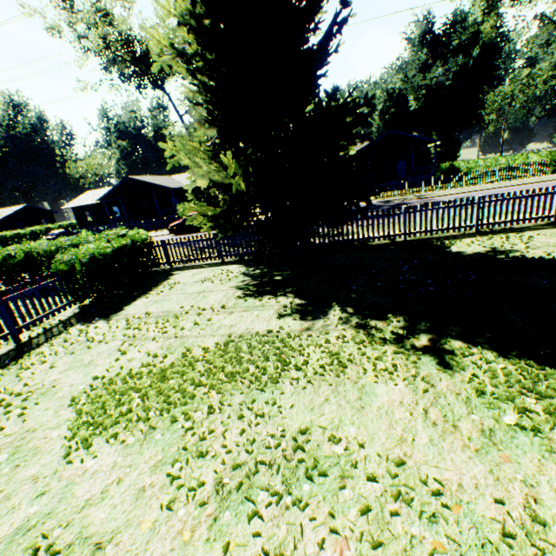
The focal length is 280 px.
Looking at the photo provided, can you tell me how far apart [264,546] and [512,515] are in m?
2.00

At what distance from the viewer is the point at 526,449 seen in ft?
8.93

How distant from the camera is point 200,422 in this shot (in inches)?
146

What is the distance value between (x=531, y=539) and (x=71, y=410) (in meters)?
5.53

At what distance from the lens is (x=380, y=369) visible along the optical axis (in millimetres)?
4094

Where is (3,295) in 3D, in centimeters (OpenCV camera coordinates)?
(-692, 45, 699)

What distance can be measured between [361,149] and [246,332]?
3464 centimetres

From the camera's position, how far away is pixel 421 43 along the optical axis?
4172cm

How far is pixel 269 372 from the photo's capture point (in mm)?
4375

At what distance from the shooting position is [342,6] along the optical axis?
313 inches

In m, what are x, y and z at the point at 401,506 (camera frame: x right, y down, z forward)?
(1.09, 2.00, 2.44)

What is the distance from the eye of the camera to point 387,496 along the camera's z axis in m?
2.53

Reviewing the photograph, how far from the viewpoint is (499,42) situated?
40812mm

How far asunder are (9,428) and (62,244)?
32.0 feet

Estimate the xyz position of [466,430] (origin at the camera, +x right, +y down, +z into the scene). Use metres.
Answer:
(2.03, 1.65, 3.01)

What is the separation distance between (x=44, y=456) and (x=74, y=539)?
4.82 ft

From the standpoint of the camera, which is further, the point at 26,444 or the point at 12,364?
the point at 12,364

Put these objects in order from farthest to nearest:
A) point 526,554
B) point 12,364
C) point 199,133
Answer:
point 199,133 → point 12,364 → point 526,554

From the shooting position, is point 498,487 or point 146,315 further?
point 146,315

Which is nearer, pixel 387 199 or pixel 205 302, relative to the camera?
pixel 205 302

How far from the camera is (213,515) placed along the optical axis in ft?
8.54

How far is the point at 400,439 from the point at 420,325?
8.38 ft

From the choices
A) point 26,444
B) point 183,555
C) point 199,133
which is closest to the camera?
point 183,555
